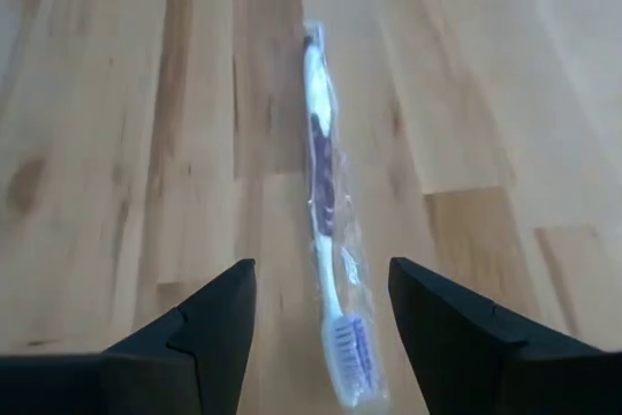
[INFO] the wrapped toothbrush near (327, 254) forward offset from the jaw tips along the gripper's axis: 53 mm
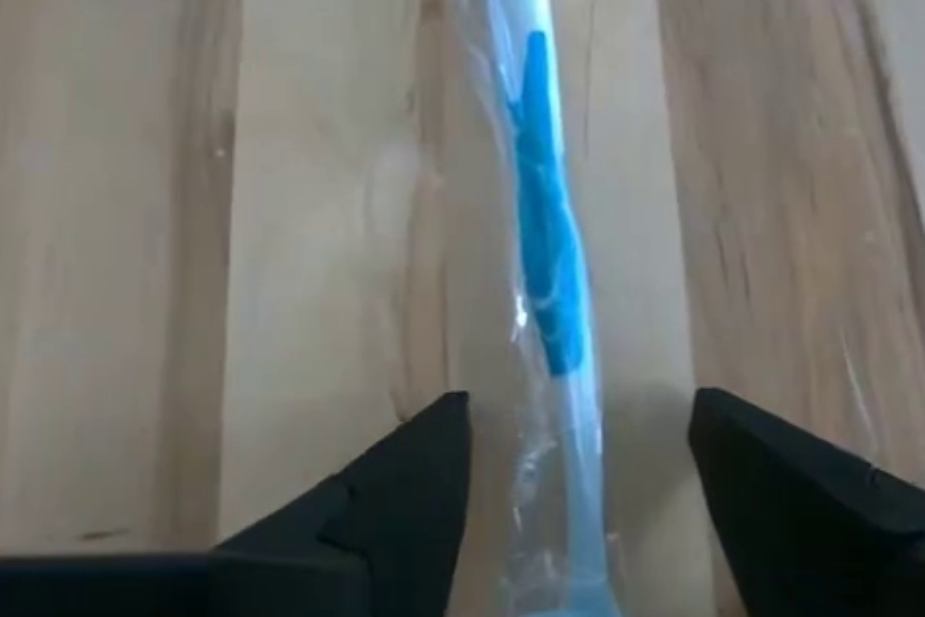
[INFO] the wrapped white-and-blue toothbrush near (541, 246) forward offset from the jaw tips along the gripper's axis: 13 mm
